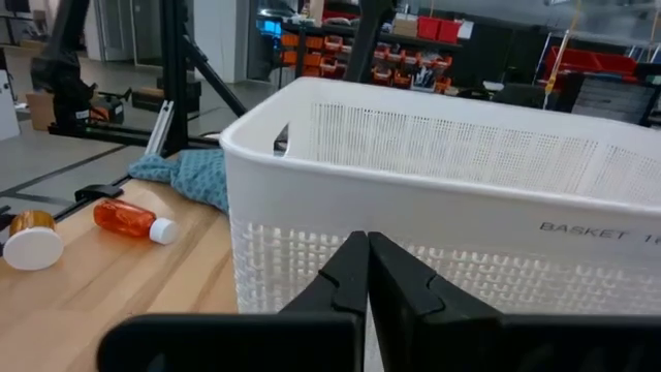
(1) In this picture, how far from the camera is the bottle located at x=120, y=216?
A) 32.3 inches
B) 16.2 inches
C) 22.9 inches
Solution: B
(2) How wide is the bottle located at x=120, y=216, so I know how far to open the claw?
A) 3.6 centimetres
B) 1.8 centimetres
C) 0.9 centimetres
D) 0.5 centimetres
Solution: A
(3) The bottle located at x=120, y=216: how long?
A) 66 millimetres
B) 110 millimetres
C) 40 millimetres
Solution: B
